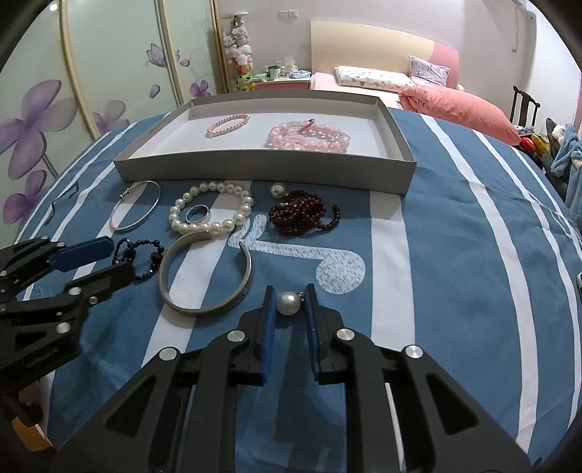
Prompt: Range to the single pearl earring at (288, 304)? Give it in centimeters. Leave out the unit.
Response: 12

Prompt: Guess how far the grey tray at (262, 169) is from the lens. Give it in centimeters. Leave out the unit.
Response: 18

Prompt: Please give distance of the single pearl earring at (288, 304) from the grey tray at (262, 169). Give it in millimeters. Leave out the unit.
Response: 118

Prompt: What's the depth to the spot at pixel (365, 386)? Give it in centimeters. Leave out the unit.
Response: 5

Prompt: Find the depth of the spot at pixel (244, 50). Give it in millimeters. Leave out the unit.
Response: 1454

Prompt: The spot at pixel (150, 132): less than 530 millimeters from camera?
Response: Yes.

